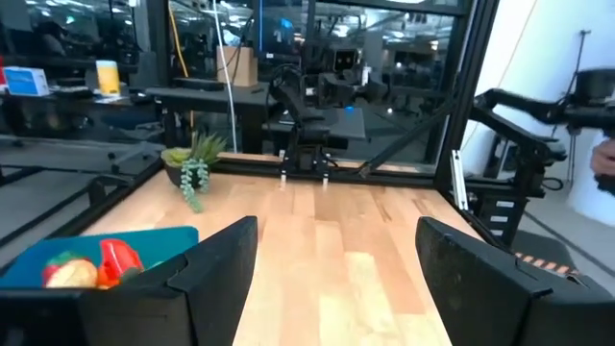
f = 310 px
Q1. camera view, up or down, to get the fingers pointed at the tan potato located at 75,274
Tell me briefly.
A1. Shift down, then it points at the tan potato located at 75,274.

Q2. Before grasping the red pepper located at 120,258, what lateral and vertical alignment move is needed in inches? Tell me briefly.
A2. 9.1 inches to the left and 6.1 inches down, roughly.

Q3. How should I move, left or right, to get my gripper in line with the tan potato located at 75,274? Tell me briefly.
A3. Looks like left.

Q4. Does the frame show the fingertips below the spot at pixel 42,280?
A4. No.

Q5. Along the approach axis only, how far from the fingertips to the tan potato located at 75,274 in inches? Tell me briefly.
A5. Around 6.6 inches to go.

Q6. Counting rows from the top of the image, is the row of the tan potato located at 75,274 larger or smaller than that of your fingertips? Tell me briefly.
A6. The row number is larger for the tan potato located at 75,274.

